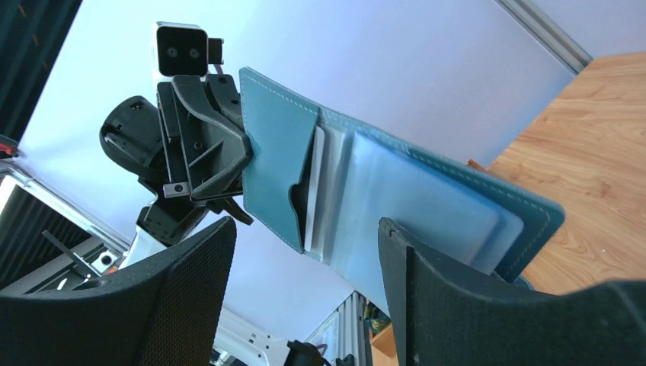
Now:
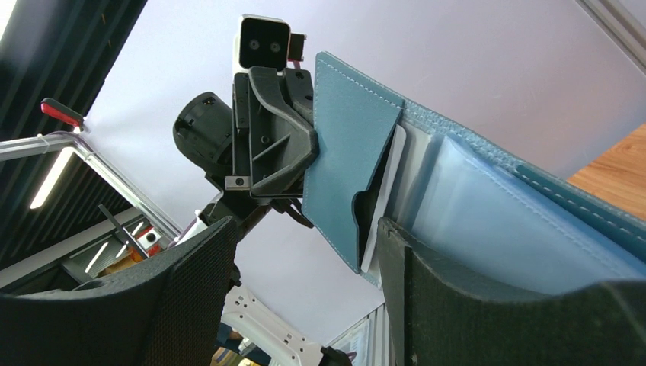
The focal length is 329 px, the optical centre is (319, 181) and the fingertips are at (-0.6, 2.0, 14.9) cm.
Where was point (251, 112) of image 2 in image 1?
[180, 120]
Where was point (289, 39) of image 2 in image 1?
[207, 44]
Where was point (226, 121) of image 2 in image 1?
[156, 126]
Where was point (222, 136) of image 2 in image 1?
[152, 141]
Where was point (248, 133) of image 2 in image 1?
[180, 140]
